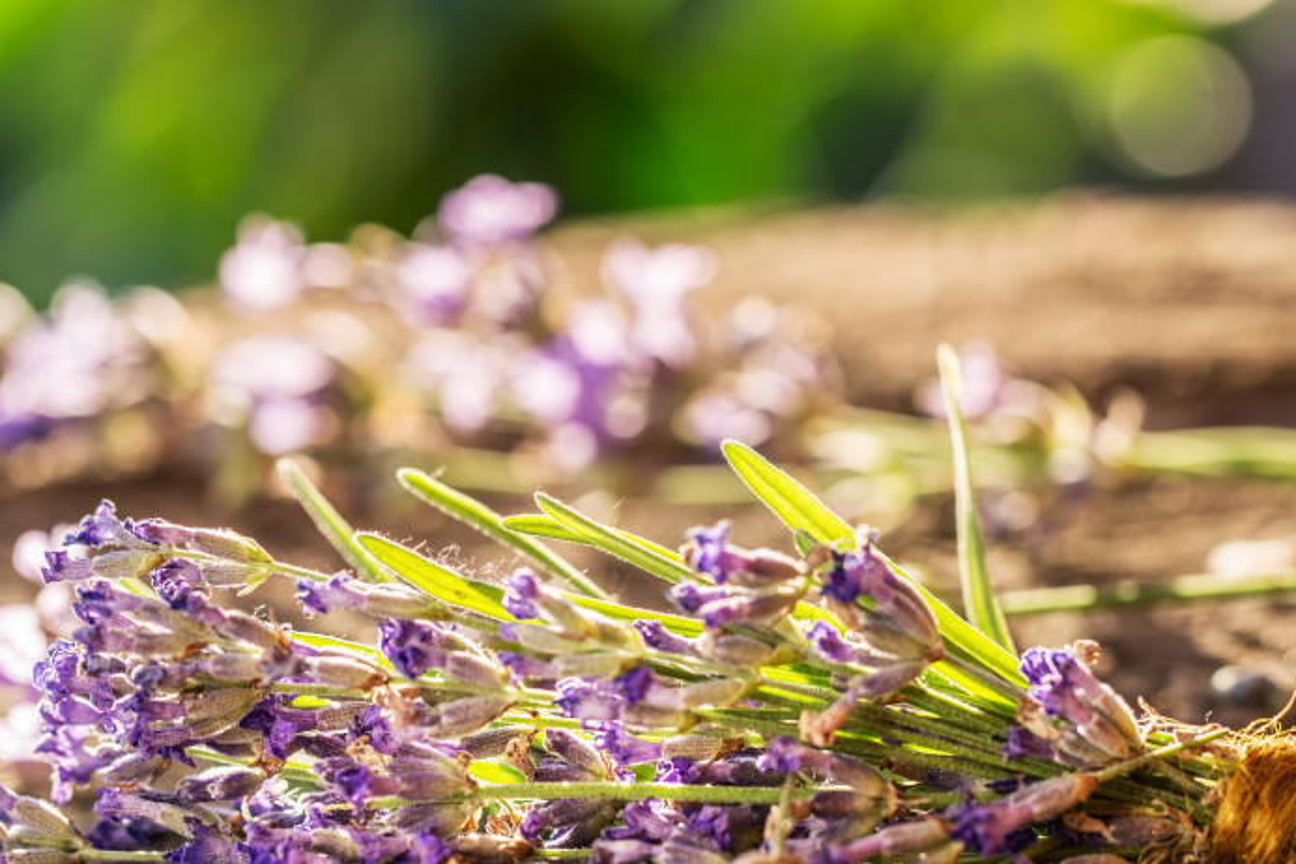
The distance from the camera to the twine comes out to 20.2 centimeters.
